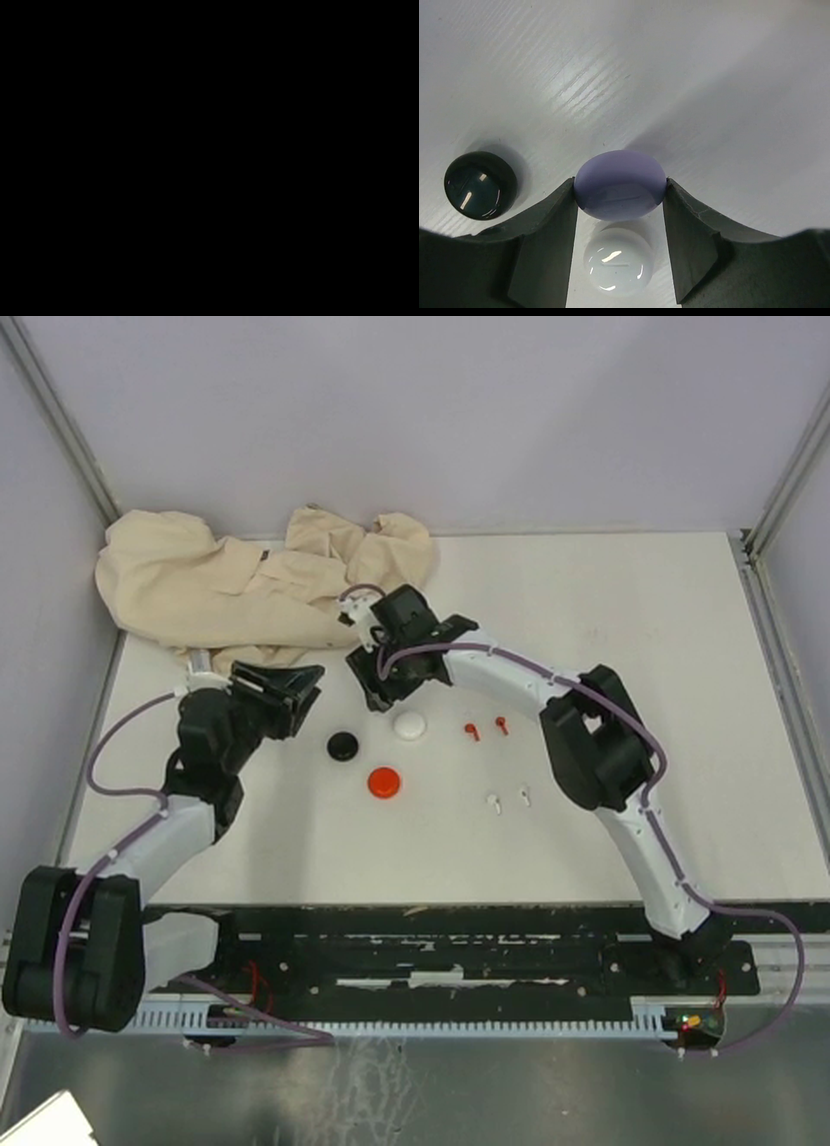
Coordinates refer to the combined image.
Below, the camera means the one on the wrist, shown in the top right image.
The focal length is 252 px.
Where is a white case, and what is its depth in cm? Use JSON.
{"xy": [618, 260], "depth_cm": 16.5}
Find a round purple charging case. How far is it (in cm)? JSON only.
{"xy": [619, 183], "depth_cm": 12.3}
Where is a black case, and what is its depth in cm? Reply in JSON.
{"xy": [480, 186], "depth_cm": 16.4}
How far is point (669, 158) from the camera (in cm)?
16.4
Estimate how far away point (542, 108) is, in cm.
16.7
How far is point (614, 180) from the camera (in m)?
0.123
